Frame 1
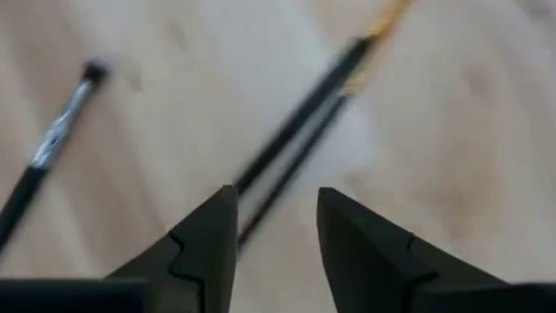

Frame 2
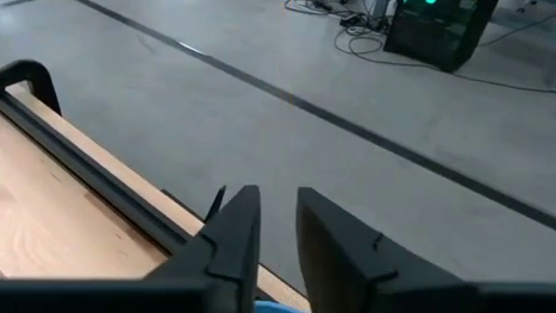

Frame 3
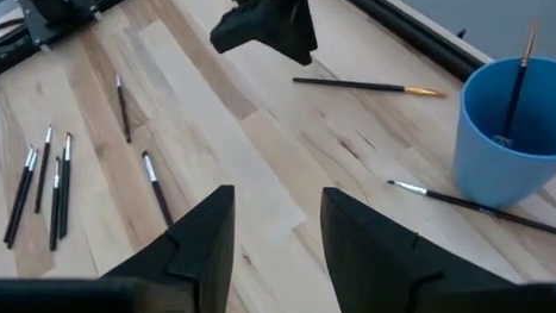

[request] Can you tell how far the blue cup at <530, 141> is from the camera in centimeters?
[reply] Approximately 34 cm.
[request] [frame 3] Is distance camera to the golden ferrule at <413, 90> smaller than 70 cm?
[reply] Yes.
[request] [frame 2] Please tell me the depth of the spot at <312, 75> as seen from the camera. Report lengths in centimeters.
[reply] Approximately 227 cm.
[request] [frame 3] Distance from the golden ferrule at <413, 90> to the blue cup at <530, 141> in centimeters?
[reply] Approximately 13 cm.
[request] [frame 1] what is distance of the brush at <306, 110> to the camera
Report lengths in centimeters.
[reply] Approximately 16 cm.
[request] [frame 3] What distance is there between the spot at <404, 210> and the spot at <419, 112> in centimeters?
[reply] Approximately 12 cm.
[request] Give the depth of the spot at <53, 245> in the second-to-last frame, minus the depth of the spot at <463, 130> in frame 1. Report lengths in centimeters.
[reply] 15 cm.
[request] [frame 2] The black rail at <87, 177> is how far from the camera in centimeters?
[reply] Approximately 36 cm.
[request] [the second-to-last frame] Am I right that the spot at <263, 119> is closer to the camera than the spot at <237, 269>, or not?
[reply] No.
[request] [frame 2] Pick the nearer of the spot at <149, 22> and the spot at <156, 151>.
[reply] The spot at <156, 151>.
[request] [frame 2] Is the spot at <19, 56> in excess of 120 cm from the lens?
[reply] Yes.
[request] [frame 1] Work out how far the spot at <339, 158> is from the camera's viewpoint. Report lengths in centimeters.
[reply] Approximately 16 cm.
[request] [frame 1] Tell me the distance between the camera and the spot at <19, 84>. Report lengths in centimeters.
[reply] Approximately 16 cm.
